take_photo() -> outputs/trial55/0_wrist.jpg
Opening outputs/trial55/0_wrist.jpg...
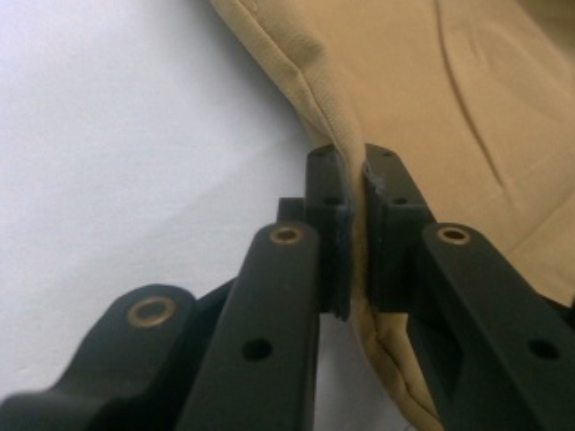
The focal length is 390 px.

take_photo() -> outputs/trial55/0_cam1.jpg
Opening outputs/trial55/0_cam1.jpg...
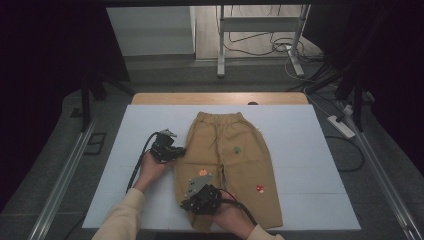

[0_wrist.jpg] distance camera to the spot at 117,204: 4 in
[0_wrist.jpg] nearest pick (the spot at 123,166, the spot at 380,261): The spot at 380,261
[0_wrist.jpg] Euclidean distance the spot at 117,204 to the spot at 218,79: 2 in
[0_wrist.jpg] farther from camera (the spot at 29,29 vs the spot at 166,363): The spot at 29,29
